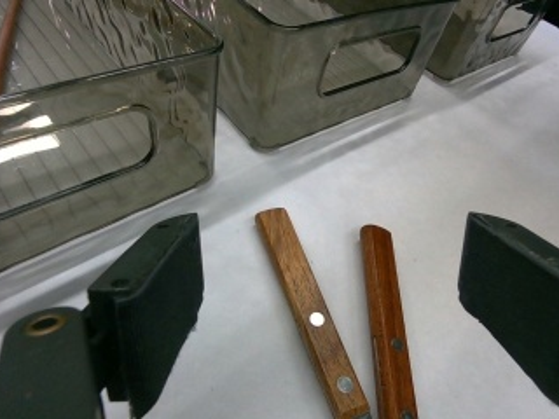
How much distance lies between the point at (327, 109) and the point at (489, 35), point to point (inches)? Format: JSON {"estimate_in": 7.0}
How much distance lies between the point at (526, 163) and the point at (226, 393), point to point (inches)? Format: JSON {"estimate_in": 10.0}
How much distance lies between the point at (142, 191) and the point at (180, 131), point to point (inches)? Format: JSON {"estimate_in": 1.3}
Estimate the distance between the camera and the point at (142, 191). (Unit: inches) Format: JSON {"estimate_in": 6.8}
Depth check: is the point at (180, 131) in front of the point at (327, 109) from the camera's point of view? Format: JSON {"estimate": true}
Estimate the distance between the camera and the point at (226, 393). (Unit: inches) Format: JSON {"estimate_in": 5.5}
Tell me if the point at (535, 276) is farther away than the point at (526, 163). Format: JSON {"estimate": false}
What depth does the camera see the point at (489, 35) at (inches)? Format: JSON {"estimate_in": 11.7}
